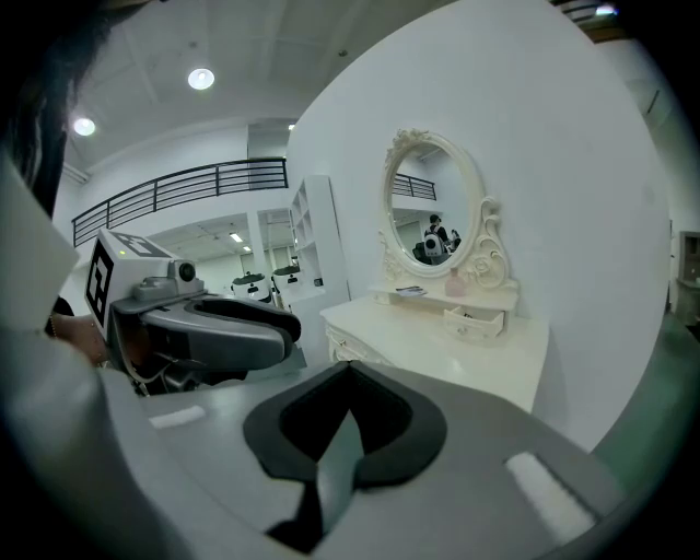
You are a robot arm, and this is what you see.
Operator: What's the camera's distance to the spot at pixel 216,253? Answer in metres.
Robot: Close to 4.290 m.
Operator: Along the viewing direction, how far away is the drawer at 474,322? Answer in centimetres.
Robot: Maybe 36.4 cm.
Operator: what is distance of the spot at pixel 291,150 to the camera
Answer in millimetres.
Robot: 2721 mm, roughly.
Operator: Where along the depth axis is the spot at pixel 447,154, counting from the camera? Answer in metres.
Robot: Roughly 0.490 m from the viewpoint.
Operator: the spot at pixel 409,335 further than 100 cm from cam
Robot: No.
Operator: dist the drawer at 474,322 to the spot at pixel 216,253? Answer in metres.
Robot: Around 6.056 m.
